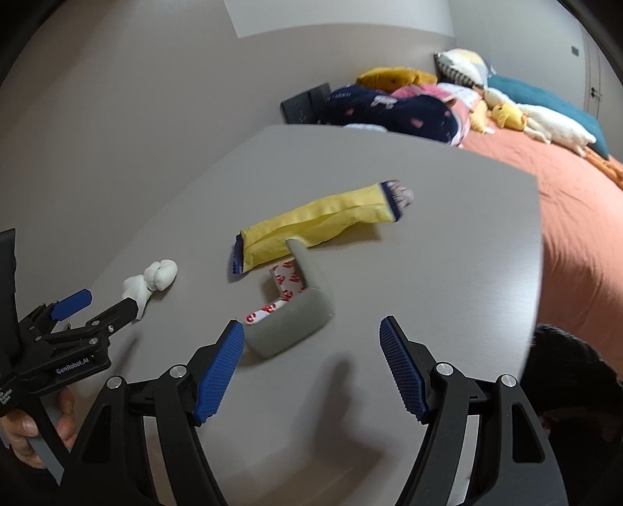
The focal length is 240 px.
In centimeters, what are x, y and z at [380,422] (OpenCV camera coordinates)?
(3.8, 9.0, 10.8)

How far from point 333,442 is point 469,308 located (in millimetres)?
120

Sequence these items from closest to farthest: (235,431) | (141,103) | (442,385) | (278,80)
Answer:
1. (442,385)
2. (235,431)
3. (141,103)
4. (278,80)

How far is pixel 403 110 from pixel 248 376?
47.1 cm

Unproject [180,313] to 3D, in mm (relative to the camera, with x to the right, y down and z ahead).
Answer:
(-121, 48, 192)

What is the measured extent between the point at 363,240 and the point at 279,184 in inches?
5.53

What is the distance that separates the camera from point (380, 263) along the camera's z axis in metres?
0.174

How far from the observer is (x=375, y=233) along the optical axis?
0.632ft

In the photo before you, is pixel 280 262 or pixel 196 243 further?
pixel 196 243

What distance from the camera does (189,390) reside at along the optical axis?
0.067 m

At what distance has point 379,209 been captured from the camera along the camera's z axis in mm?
178

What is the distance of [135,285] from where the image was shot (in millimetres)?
194

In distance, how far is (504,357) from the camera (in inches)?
4.17

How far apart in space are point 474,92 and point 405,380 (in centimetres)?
161.9

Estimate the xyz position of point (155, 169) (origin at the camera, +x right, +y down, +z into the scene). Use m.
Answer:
(-0.259, -0.152, 0.310)

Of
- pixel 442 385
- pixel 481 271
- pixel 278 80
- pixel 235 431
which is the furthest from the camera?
pixel 278 80

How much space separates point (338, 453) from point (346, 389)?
1.62 inches

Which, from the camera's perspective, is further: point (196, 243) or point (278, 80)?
point (278, 80)

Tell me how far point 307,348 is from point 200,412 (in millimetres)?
94

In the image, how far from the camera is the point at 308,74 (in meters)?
0.444

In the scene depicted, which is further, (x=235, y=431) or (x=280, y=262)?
(x=280, y=262)

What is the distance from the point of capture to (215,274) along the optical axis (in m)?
0.210

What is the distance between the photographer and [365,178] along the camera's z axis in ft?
0.801
